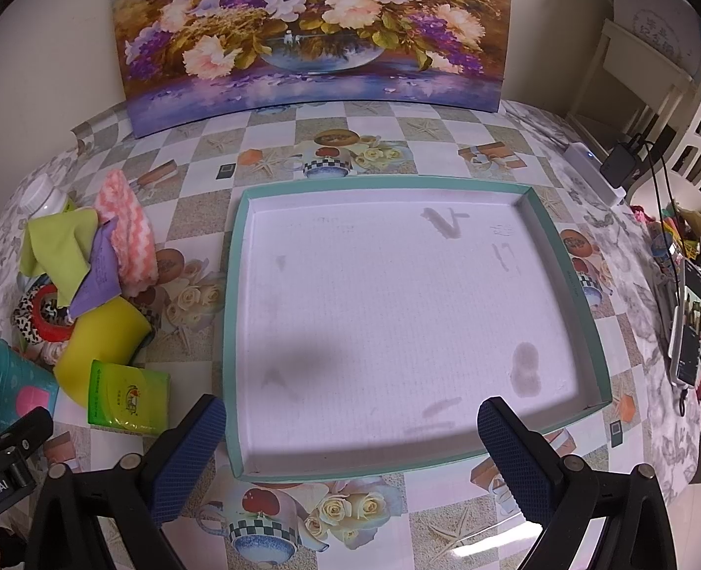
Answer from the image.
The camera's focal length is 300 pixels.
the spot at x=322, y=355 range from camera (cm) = 20.8
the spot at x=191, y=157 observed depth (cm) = 32.0
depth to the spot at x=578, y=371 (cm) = 20.3
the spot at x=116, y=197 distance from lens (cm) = 21.1
